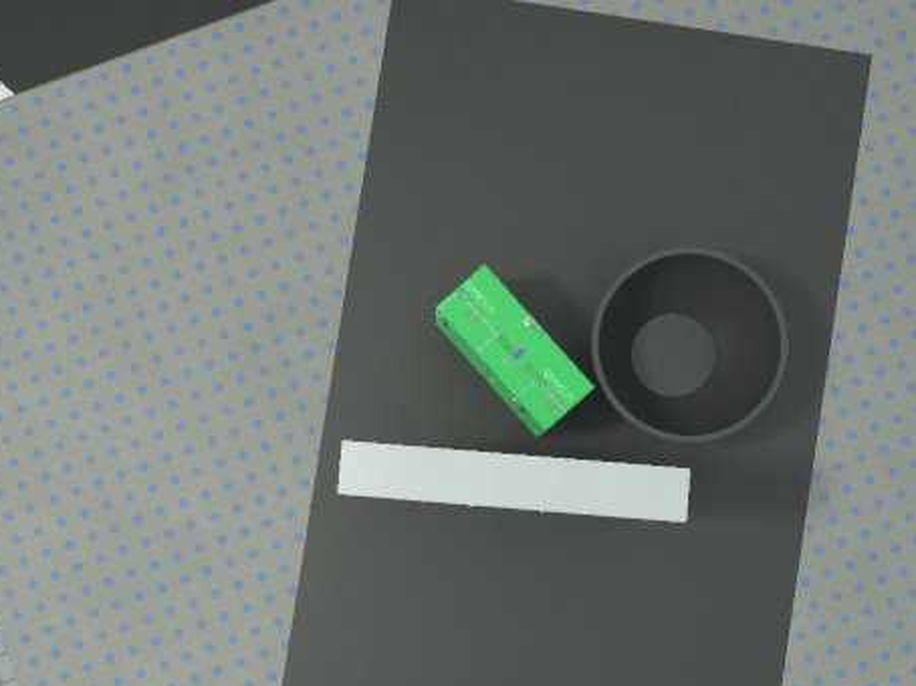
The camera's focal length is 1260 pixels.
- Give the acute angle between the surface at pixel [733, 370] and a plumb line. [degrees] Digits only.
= 40
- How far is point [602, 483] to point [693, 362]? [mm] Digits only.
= 156
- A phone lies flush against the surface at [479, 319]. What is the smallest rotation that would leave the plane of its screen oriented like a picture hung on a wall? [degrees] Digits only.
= 90
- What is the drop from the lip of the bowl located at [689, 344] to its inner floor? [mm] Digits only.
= 44
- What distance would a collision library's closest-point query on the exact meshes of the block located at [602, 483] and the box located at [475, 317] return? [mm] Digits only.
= 16
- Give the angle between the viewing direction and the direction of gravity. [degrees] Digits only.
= 7
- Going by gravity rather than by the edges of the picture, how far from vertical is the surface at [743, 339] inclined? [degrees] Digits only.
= 36
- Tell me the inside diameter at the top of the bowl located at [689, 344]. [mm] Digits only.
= 88
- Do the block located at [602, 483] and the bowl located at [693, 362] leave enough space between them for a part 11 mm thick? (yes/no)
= yes
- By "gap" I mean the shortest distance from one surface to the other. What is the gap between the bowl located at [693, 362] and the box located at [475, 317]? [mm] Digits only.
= 4
